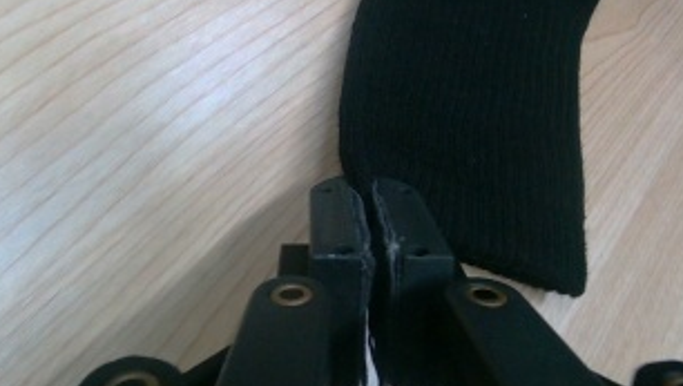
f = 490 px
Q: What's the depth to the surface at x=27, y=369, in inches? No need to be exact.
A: Somewhere near 3 in.
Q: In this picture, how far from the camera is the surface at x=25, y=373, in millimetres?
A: Its depth is about 83 mm.
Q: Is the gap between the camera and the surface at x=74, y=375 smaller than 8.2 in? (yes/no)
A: Yes.
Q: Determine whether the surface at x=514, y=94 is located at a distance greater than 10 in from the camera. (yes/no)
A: No.
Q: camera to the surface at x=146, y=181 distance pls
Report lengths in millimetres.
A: Close to 103 mm.
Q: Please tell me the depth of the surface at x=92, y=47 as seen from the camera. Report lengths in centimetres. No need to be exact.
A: The camera is 11 cm from the surface at x=92, y=47.
